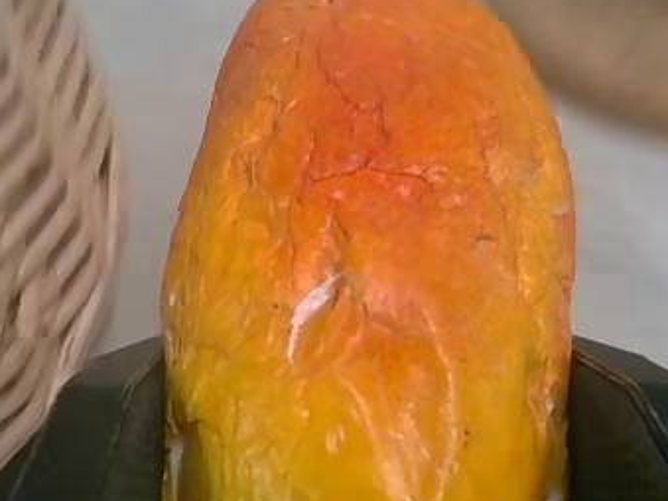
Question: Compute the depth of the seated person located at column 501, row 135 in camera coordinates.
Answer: There isn't a seated person in this view.

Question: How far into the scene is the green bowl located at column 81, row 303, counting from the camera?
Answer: I don't see a green bowl.

